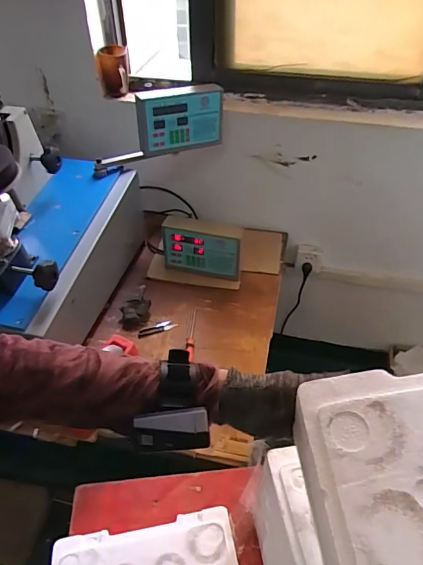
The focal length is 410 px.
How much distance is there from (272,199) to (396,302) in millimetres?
575

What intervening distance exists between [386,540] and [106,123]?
121.2 centimetres

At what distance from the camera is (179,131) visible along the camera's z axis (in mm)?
1049

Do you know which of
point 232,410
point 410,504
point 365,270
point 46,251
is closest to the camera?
point 410,504

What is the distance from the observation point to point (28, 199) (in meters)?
1.005

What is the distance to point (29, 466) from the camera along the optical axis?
134.5 centimetres

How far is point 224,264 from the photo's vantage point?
44.87 inches

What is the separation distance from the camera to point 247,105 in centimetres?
113.1

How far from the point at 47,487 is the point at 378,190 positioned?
1398 mm

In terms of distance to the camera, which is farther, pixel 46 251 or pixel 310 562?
pixel 46 251

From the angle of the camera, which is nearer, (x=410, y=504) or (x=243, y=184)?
(x=410, y=504)

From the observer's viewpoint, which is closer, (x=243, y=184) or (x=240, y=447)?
(x=240, y=447)

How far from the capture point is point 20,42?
113.6 centimetres

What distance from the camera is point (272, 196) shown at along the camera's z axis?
4.178 ft

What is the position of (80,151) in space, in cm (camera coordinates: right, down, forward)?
(-40.8, -40.8, 126.8)

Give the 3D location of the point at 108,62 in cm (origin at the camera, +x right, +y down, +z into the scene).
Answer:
(-27.7, -59.6, 110.0)

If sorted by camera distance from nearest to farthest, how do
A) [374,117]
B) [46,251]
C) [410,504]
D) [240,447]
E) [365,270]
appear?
[410,504], [240,447], [46,251], [374,117], [365,270]

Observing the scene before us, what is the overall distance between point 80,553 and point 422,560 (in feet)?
1.825

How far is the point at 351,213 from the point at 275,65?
0.485 meters

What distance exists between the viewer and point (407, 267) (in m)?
1.342

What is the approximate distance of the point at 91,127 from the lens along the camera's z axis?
1.219 metres

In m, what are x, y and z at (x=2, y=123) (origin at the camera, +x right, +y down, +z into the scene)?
(-0.466, -0.355, 0.908)

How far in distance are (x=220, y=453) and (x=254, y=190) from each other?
30.92 inches
